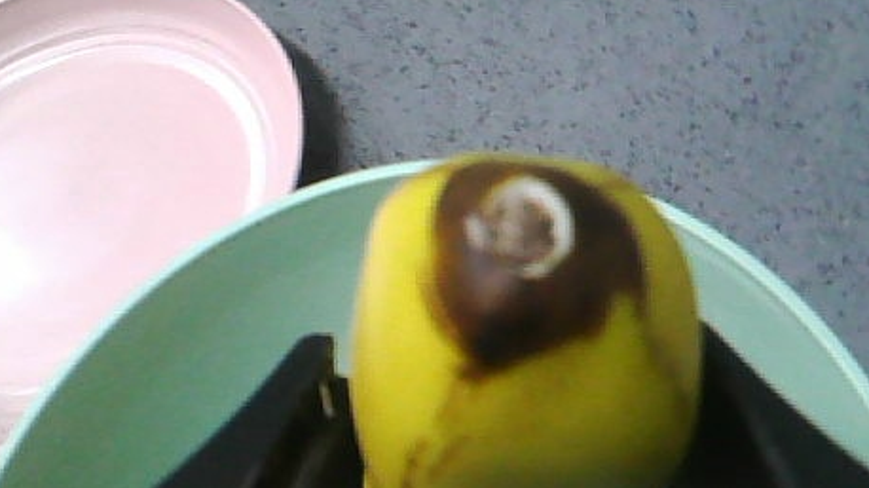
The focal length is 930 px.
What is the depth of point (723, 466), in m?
0.08
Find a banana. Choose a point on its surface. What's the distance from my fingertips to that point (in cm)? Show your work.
Where the fingertips would meet: pixel (511, 399), depth ≈ 11.7 cm
Banana: pixel (524, 378), depth ≈ 8.4 cm
Ahead = object depth − fingertip depth = 8.4 − 11.7 = -3.3 cm
Right of the fingertips ≈ 0.0 cm
Down from the fingertips ≈ -1.1 cm
Straight-line distance = √(ahead² + right² + down²) = √((-3.3)² + 0.0² + (-1.1)²) = 3.5 cm
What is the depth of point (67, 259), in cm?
34.5
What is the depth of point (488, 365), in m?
0.08
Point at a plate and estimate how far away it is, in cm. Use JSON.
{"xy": [86, 126], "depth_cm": 37.7}
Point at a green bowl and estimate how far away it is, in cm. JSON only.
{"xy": [196, 340], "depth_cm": 23.5}
